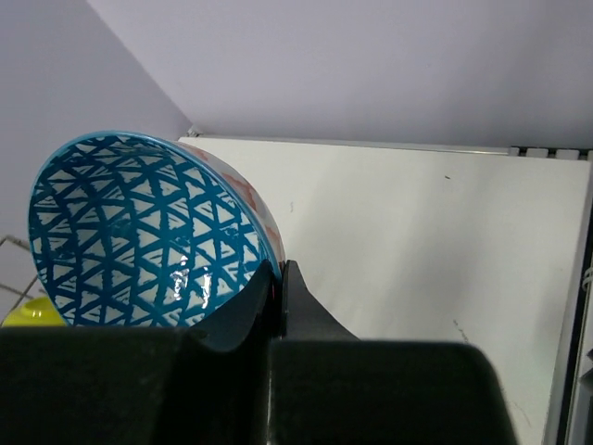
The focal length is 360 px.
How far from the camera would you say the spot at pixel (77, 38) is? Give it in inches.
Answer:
From the viewpoint of this photo, the spot at pixel (77, 38) is 23.1 in away.
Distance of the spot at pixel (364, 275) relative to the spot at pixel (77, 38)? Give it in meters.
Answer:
Measured point to point, the spot at pixel (77, 38) and the spot at pixel (364, 275) are 0.593 m apart.
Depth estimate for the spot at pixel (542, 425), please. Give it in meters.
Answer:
The depth of the spot at pixel (542, 425) is 0.289 m.
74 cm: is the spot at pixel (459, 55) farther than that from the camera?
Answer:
no
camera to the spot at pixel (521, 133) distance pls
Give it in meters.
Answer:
The range from the camera to the spot at pixel (521, 133) is 0.446 m.
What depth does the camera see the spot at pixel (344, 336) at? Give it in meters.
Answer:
Relative to the camera, the spot at pixel (344, 336) sits at a depth of 0.081 m.
